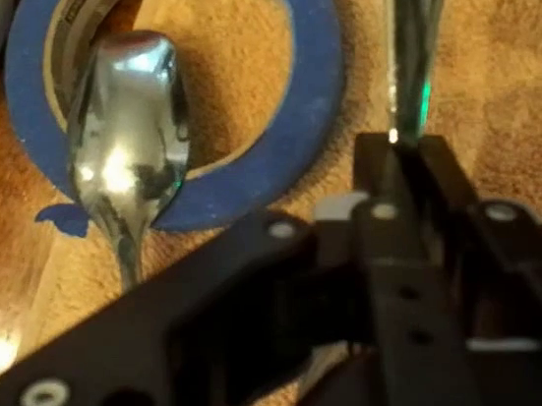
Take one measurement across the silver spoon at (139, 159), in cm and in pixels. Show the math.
Actual size ≈ 3.6 cm
Edge pixels: (71, 162), (187, 158)
Apparent size = √((187 - 71)² + (162 - 158)²) = 116 px
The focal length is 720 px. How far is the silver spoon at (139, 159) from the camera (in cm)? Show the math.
Depth = focal length × actual size / apparent size = 720 × 3.6 / 116 = 22.3 cm
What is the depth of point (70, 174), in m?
0.222
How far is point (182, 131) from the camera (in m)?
0.226
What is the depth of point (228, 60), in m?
0.248
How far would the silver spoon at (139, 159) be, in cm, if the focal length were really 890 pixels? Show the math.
Depth = focal length × actual size / apparent size = 890 × 3.6 / 116 = 27.6 cm
